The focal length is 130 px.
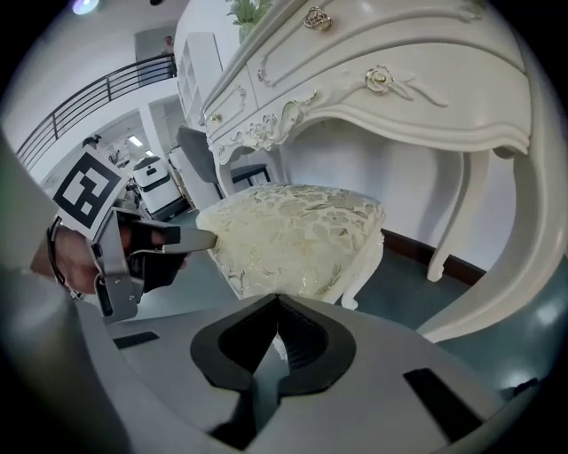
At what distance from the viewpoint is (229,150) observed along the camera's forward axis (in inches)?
16.13

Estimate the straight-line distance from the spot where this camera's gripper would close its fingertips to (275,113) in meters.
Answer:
0.286

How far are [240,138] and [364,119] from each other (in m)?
0.335

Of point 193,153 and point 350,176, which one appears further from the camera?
point 193,153

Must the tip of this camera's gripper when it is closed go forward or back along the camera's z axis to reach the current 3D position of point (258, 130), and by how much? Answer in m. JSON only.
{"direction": "forward", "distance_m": 0.158}

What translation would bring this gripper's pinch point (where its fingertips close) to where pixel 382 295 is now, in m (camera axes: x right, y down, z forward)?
(0.411, 0.224, 0.329)

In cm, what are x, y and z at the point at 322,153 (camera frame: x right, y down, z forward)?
(20.5, -38.3, 63.1)

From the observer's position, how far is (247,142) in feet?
1.062

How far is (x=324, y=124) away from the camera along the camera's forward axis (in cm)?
53.2

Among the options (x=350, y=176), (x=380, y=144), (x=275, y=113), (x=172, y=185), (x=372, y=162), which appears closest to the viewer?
(x=275, y=113)

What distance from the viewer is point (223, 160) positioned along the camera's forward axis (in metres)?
0.475

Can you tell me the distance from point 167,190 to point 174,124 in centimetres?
206.8

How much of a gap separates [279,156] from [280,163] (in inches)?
1.90

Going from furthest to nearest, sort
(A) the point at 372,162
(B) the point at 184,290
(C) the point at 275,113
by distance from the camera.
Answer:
1. (B) the point at 184,290
2. (A) the point at 372,162
3. (C) the point at 275,113

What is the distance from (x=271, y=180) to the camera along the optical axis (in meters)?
1.041

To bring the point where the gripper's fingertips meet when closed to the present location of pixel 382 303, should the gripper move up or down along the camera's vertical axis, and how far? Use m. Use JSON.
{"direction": "down", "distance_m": 0.247}

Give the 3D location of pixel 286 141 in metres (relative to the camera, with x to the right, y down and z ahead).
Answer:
(0.006, -0.175, 0.245)

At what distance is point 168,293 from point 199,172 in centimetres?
87.0

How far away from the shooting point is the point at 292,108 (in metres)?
0.175

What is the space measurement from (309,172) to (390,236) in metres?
0.566

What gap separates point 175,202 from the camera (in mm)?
1849

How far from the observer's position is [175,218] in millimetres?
1830

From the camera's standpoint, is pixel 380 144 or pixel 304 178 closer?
pixel 380 144

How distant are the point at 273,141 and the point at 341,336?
12.33 inches

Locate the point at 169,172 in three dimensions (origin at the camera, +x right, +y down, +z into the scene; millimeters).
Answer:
(-1886, -913, 1735)

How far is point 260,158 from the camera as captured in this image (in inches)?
38.59

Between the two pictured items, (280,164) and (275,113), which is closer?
(275,113)
